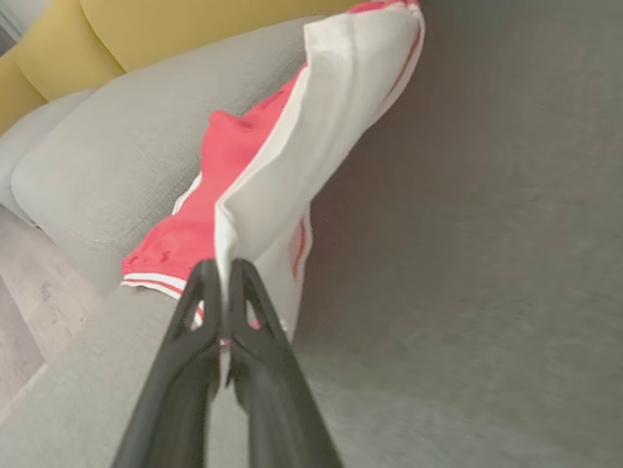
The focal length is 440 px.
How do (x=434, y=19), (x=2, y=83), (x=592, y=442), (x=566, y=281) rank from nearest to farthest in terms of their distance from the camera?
(x=592, y=442)
(x=566, y=281)
(x=434, y=19)
(x=2, y=83)

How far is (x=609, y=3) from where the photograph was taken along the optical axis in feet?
0.98

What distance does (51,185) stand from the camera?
0.82m

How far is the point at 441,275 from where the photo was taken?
0.707ft

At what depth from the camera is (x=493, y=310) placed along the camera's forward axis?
195 mm

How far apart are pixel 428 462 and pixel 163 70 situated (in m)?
1.01

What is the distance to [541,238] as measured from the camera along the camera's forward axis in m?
0.21

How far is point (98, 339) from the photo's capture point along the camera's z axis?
1.056ft

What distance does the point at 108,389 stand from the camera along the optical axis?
0.876 feet

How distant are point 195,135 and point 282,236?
21.09 inches

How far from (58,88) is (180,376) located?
238.7cm

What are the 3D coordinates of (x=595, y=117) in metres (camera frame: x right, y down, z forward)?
(0.137, -0.057, 0.241)

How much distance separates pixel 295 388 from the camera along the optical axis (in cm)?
6.9

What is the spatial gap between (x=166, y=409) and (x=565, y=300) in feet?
0.56

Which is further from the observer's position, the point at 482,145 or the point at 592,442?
the point at 482,145

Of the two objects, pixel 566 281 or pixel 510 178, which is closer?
pixel 566 281

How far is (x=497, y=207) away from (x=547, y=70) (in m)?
0.11

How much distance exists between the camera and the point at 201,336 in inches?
2.94

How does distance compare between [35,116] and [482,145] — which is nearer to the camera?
[482,145]

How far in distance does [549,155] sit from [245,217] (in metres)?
0.19

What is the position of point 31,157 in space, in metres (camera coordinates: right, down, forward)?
(-0.789, -0.222, 1.120)

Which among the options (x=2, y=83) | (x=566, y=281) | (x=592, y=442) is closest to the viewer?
(x=592, y=442)

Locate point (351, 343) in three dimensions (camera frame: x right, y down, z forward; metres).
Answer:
(0.018, 0.051, 0.211)
